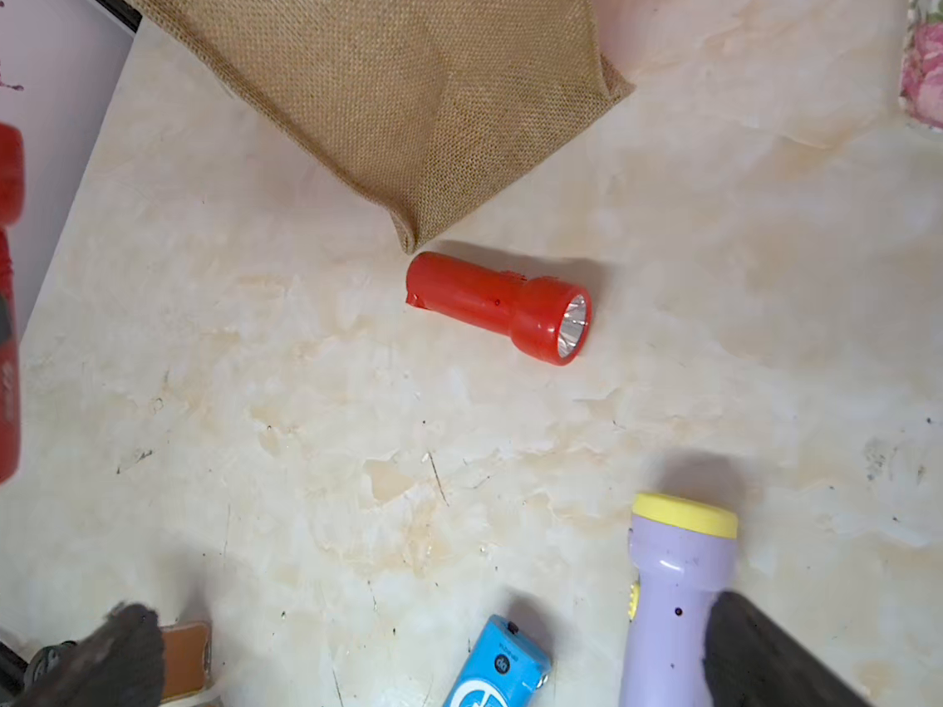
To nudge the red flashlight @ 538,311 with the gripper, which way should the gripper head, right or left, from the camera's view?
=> right
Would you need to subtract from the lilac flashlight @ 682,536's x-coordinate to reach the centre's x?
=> yes
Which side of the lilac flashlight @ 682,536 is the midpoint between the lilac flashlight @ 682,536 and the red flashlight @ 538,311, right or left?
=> left
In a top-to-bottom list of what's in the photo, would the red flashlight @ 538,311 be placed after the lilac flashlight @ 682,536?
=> no
